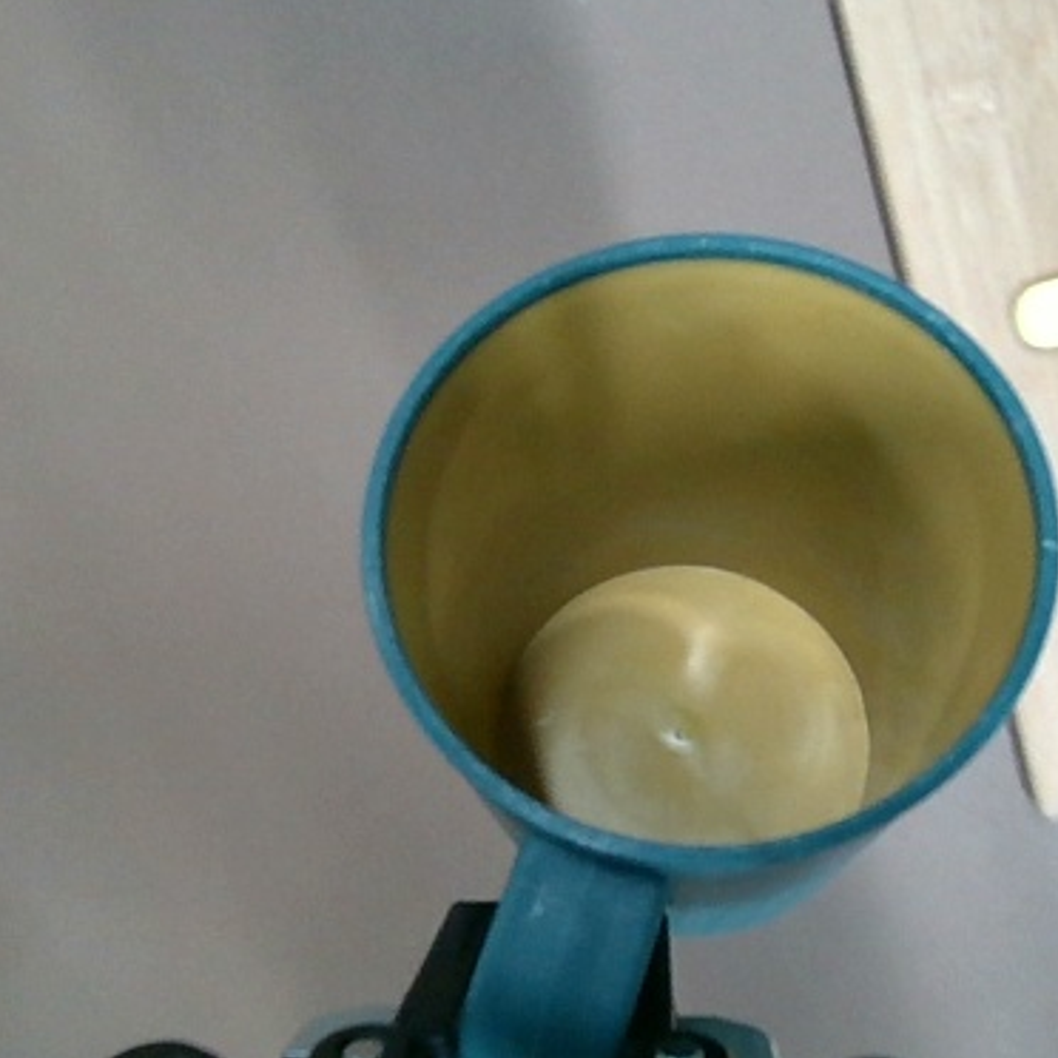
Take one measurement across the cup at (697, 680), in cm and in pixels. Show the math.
Real size ≈ 7.2 cm
Edges: (413, 378), (855, 849)
Size in pixels = √((855 - 413)² + (849 - 378)²) = 646 px
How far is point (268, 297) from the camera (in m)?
0.42
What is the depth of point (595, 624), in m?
0.22
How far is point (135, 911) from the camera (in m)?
0.51
